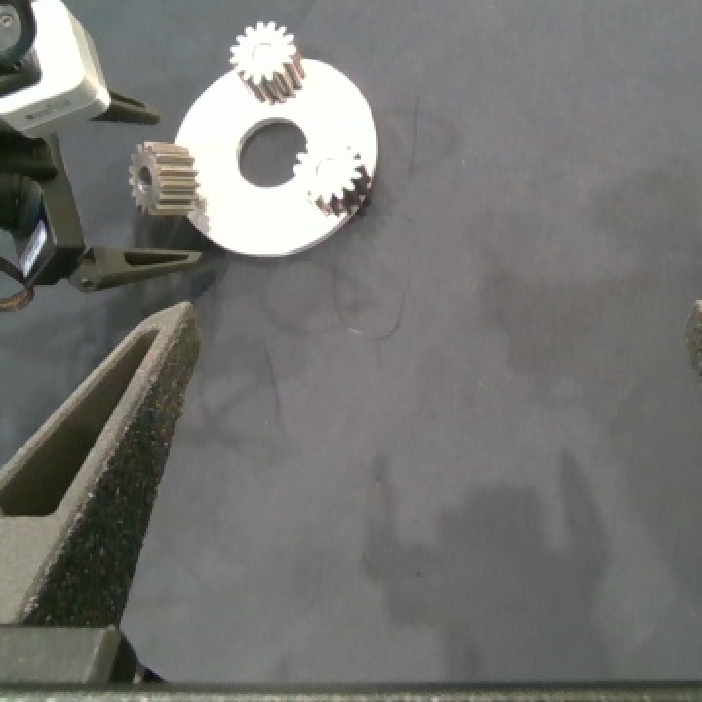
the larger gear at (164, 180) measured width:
4 cm
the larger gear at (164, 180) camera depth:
38 cm
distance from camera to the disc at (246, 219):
40 cm
